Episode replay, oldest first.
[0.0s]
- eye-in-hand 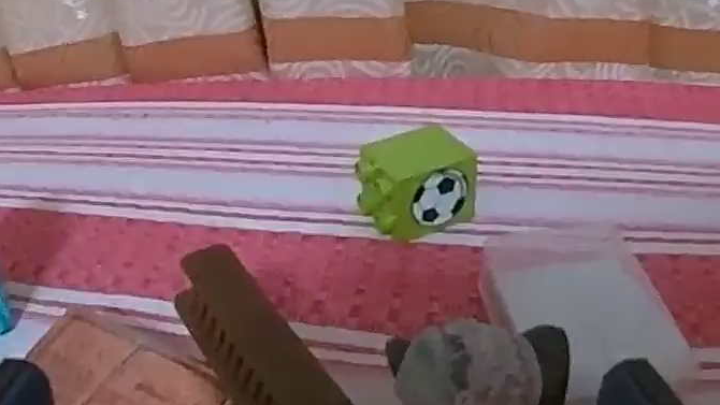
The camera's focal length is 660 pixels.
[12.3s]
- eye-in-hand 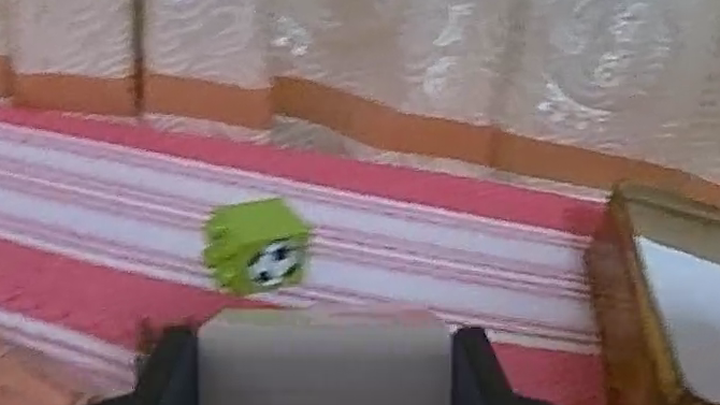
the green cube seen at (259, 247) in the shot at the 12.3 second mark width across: 5.1 cm
